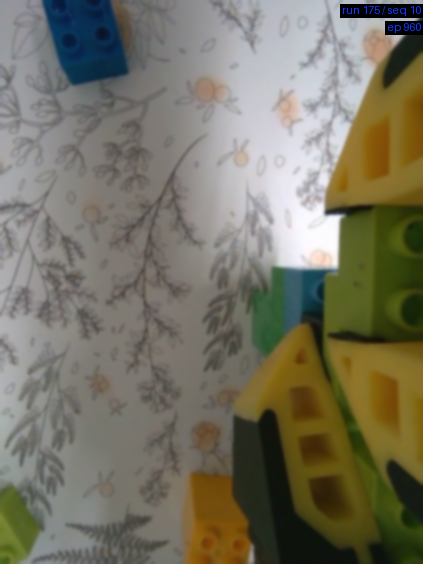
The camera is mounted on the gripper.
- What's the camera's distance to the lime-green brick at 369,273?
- 3.0 inches
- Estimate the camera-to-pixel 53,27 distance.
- 6.4 inches
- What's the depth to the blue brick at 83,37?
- 6.5 inches
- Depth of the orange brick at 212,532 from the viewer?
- 6.8 inches
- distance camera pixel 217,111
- 7.7 inches
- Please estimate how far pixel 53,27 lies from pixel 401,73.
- 6.8 inches
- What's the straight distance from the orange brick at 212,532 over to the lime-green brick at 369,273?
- 6.4 inches
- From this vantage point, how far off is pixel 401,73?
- 2.2 inches
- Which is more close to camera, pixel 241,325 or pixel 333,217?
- Pixel 333,217
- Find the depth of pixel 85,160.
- 7.4 inches
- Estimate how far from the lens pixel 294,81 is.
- 7.8 inches
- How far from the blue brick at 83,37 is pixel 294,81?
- 4.5 inches
